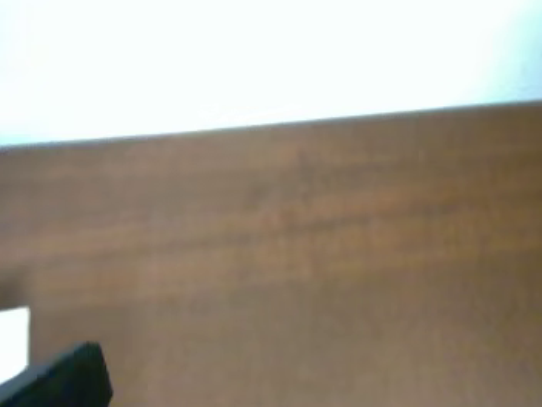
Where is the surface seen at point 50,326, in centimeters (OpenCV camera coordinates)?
(-17.2, 9.6, 42.5)

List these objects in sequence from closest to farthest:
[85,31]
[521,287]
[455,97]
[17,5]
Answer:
[17,5] < [85,31] < [521,287] < [455,97]

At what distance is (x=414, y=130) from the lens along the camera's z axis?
18.75 inches

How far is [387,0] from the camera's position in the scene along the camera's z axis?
34.2 cm

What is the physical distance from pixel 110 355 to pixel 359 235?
223mm

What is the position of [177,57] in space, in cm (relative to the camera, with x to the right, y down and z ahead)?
(-6.9, -11.1, 38.8)

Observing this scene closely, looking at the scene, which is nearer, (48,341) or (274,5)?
(274,5)

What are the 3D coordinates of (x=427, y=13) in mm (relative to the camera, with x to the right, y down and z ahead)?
(117, -142, 355)

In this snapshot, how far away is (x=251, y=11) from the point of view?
347 millimetres

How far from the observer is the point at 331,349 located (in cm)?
40.3

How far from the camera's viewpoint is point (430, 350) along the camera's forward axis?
0.397 metres

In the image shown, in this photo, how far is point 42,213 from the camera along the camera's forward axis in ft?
1.518

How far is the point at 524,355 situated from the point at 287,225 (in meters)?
0.227

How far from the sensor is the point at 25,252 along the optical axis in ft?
1.475

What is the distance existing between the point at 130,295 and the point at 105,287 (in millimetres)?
22

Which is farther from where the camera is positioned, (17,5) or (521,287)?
(521,287)

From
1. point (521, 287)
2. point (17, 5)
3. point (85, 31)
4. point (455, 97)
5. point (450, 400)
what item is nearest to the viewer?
point (17, 5)

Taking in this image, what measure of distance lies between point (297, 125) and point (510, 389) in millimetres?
297

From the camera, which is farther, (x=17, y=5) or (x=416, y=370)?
(x=416, y=370)

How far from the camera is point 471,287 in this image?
16.34 inches

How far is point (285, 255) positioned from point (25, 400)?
14.22 inches

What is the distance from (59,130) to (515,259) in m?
0.421

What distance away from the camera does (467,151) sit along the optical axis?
0.465 metres
